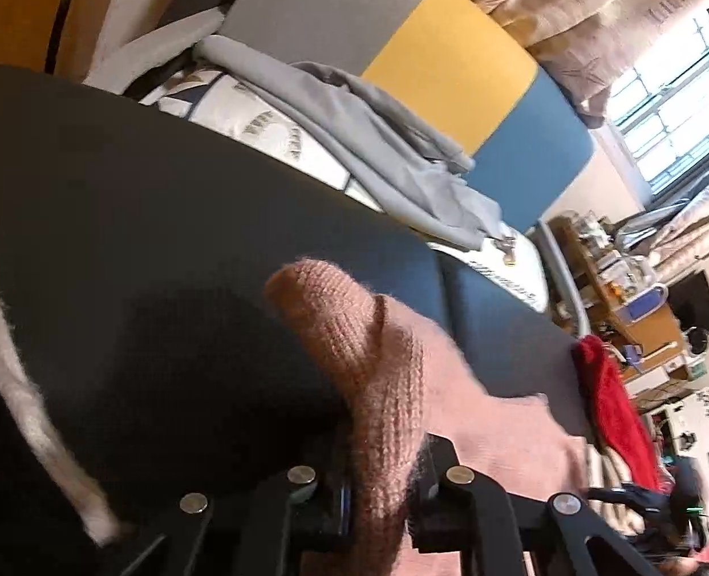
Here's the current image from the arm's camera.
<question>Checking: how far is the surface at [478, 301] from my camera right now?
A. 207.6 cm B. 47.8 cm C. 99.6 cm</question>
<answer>B</answer>
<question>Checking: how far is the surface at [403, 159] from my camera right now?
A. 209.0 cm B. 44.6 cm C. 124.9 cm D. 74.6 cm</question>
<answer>D</answer>
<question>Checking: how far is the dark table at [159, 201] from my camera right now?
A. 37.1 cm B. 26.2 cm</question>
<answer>B</answer>
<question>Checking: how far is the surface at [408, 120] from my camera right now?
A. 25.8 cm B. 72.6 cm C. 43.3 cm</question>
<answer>B</answer>
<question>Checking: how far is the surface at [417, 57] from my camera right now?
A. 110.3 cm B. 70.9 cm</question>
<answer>B</answer>
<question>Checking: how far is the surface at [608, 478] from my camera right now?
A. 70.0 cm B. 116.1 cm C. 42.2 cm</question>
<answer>C</answer>
